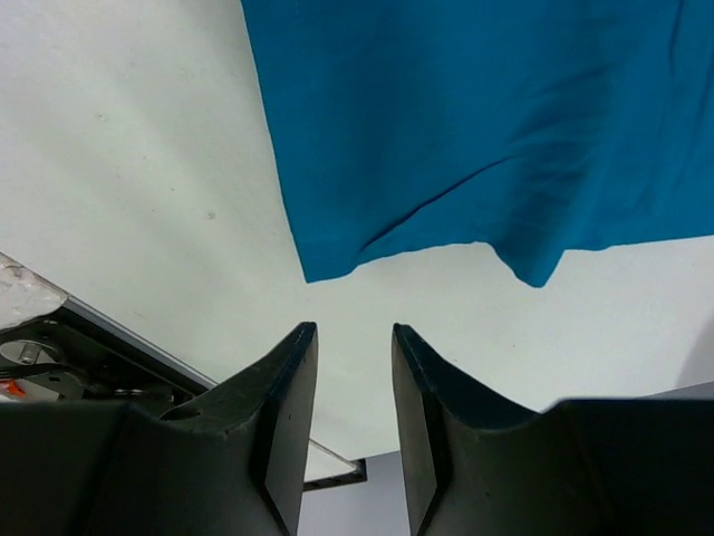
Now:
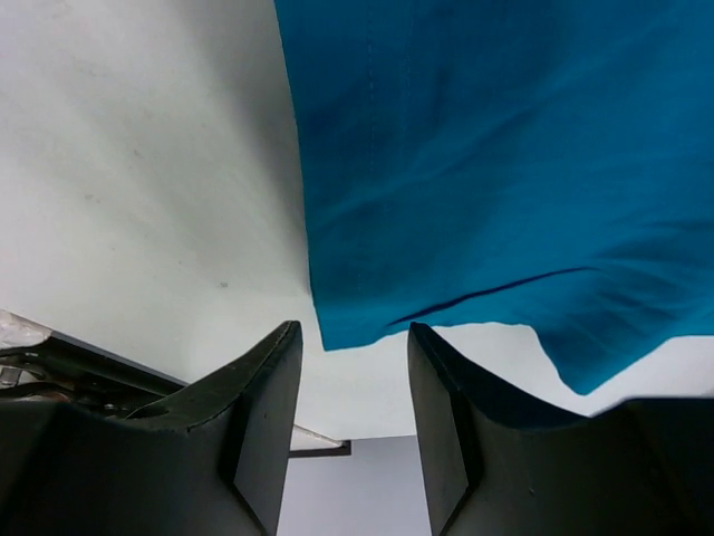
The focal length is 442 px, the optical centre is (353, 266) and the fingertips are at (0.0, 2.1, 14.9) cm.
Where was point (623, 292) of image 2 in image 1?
[540, 168]
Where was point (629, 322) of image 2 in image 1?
[553, 194]
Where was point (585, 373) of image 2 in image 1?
[534, 260]
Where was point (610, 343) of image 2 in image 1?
[545, 221]
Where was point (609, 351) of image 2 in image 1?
[546, 229]
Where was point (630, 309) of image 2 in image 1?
[550, 182]
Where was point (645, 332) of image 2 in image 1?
[566, 197]
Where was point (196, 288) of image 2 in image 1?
[189, 223]
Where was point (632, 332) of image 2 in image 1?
[557, 203]
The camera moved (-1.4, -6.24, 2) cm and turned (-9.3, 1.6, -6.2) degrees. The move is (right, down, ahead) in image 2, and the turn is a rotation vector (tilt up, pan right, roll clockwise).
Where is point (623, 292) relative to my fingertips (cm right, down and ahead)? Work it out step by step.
Match in image 1: (540, 168)
Lens distortion: small
Corrected for the turn = (540, 168) rotated by (9.3, -1.6, 6.2) degrees = (548, 112)
Parallax in y = 112 - 292 = -180 px
Pixels from centre = 112 - 266 = -154 px
Depth = (focal length * move down - pixels from centre * move ahead) / parallax = (442 * (-6.24) - (-154) * 2) / (-180) = (-2758.08 - (-308)) / (-180) = -2450.08 / (-180) = 13.6 cm
Right of the camera = (x - centre x) * depth / focal length = (623 - 353) * 13.6 / 442 = 8.3 cm
Down from the camera = (y - centre y) * depth / focal length = (292 - 266) * 13.6 / 442 = 0.8 cm
Offset = (right, down, depth) - fingertips = (8.3, 0.8, 13.6) - (0.0, 2.1, 14.9) = (8.3, -1.3, -1.3) cm
Between the fingers? no
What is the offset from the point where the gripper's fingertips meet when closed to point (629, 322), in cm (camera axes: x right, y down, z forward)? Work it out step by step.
Match in image 1: (553, 194)
Lens distortion: small
Corrected for the turn = (553, 194) rotated by (9.3, -1.6, 6.2) degrees = (556, 142)
Parallax in y = 142 - 322 = -180 px
Pixels from centre = 142 - 266 = -124 px
Depth = (focal length * move down - pixels from centre * move ahead) / parallax = (442 * (-6.24) - (-124) * 2) / (-180) = (-2758.08 - (-248)) / (-180) = -2510.08 / (-180) = 13.9 cm
Right of the camera = (x - centre x) * depth / focal length = (629 - 353) * 13.9 / 442 = 8.7 cm
Down from the camera = (y - centre y) * depth / focal length = (322 - 266) * 13.9 / 442 = 1.8 cm
Offset = (right, down, depth) - fingertips = (8.7, 1.8, 13.9) - (0.0, 2.1, 14.9) = (8.7, -0.3, -1.0) cm
Between the fingers? no
